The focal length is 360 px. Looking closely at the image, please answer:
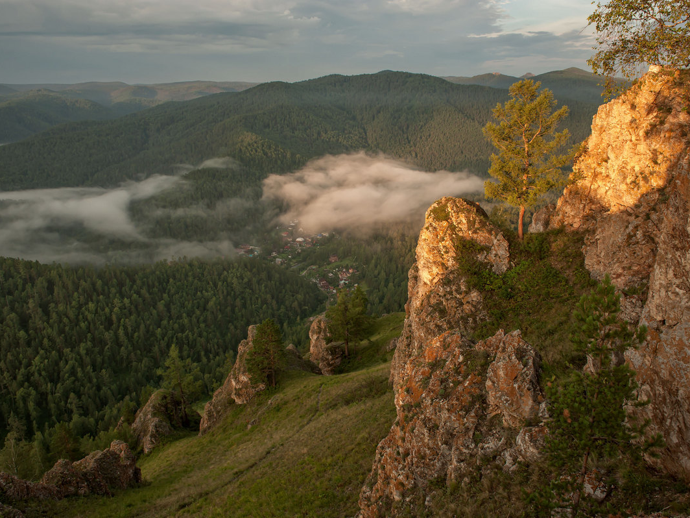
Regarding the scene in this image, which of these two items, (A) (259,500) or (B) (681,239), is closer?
(B) (681,239)

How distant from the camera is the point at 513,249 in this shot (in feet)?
107

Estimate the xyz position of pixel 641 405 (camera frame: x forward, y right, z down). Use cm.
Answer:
(927, 768, 378)

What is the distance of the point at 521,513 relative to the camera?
12161 millimetres

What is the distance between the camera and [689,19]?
16269mm

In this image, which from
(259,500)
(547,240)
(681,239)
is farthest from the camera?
(547,240)

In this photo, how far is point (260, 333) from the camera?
53046 millimetres

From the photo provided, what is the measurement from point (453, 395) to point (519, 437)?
4007 mm

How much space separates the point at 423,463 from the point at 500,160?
25.0 m

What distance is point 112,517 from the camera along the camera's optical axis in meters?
29.1

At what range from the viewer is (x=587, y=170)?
28.4 metres

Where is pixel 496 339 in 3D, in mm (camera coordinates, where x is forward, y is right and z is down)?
(18375, 7753, 4136)

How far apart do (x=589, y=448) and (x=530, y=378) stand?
18.6ft

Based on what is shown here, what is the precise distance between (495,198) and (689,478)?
26413 millimetres

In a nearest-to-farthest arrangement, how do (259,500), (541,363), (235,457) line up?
(541,363), (259,500), (235,457)

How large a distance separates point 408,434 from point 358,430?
13.5 m

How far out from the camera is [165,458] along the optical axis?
4752 cm

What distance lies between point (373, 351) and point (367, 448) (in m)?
40.3

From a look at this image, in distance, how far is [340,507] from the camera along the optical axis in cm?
2170

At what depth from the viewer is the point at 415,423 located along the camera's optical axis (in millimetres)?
18312

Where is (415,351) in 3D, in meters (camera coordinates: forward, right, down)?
(33.75, 6.62, 8.69)
